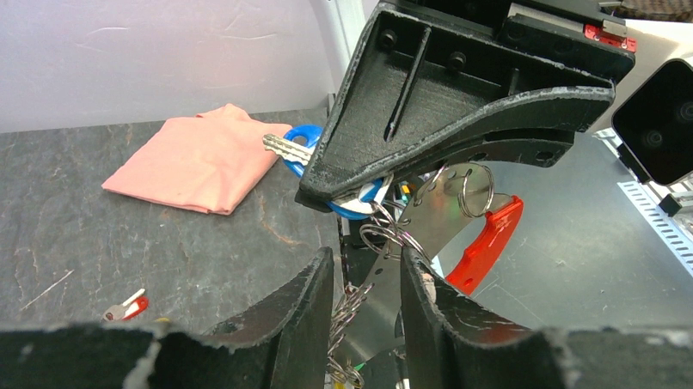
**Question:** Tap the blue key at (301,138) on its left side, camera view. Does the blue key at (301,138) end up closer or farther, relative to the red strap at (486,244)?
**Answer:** closer

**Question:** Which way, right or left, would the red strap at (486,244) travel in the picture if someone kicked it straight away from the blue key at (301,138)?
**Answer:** right

